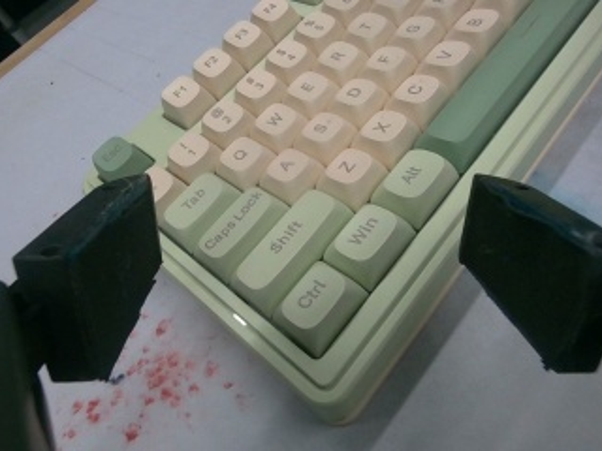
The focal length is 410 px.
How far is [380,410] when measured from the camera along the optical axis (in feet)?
0.383

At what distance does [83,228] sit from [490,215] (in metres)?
0.083

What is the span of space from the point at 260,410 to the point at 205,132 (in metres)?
0.101

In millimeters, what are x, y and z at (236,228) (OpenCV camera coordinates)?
(-21, 1, 130)

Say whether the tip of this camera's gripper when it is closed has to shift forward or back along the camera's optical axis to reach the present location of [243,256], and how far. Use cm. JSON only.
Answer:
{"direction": "forward", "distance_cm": 1.9}

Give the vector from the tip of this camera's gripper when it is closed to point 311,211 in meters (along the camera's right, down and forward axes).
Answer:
(0.001, 0.000, 0.018)

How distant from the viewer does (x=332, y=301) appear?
109mm

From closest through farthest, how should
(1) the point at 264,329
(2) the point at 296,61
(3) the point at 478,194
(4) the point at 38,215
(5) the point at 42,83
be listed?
1. (3) the point at 478,194
2. (1) the point at 264,329
3. (2) the point at 296,61
4. (4) the point at 38,215
5. (5) the point at 42,83

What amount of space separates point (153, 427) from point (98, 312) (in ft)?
0.260

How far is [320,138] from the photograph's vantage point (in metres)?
0.139

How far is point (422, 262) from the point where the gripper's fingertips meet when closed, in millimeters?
36

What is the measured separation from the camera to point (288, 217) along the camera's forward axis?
0.127m

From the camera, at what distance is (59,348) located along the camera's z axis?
0.071m

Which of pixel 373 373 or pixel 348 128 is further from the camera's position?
pixel 348 128

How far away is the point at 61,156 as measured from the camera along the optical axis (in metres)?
0.241

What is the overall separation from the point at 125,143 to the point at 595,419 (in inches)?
6.81

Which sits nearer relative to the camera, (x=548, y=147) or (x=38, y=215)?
(x=548, y=147)

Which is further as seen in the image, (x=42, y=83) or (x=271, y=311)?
(x=42, y=83)

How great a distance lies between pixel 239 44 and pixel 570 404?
0.559ft

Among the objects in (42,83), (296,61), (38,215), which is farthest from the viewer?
(42,83)

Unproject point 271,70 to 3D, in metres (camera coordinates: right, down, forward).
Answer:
(-0.012, -0.063, 0.165)

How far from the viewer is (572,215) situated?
0.077m

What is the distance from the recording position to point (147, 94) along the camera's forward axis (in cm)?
24.9

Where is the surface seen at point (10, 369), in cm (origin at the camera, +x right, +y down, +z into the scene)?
(-3.9, 1.9, 5.3)

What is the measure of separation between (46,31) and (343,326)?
1.534 feet

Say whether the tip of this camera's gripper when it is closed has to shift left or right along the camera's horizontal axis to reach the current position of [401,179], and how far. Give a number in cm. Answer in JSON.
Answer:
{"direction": "right", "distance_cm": 2.8}

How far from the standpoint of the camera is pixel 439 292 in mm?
122
